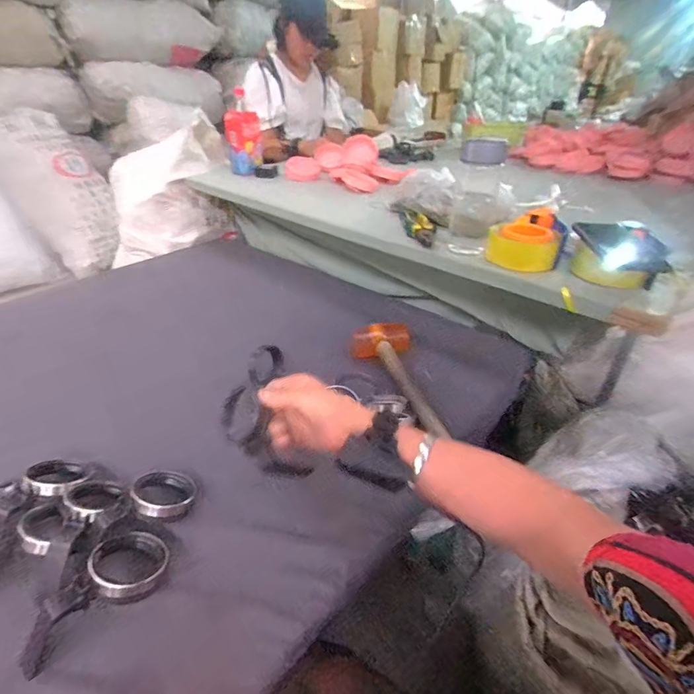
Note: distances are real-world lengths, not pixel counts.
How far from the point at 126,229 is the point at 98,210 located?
109.6 cm

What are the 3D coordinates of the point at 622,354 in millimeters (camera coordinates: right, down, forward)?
(534, 15, 773)

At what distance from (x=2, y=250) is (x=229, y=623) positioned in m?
2.25

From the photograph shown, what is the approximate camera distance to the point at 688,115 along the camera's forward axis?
3.859 feet

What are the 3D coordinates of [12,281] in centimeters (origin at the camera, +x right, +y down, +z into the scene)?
(-163.8, -31.9, 196.0)

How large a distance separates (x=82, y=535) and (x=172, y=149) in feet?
3.66

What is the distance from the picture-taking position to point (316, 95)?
1575 mm

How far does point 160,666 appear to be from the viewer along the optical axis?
38.9cm

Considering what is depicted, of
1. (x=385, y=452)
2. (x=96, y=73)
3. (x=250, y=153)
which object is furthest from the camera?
(x=96, y=73)

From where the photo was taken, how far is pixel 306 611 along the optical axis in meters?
0.44

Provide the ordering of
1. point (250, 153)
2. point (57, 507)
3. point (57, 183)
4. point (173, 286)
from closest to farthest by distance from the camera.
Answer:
point (57, 507) → point (173, 286) → point (250, 153) → point (57, 183)

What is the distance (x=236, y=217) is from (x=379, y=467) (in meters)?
1.04

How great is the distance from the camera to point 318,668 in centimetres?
42.2

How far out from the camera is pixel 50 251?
2.02 meters

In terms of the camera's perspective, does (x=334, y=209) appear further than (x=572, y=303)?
Yes

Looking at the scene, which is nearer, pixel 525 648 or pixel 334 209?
pixel 525 648

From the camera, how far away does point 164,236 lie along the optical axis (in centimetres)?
116.3

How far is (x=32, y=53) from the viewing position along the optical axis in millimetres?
2040

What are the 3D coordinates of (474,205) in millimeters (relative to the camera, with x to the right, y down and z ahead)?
(206, -229, 647)

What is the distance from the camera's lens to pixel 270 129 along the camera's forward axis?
1520 mm

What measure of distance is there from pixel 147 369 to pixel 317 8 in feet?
4.21

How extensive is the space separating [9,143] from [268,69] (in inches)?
48.65
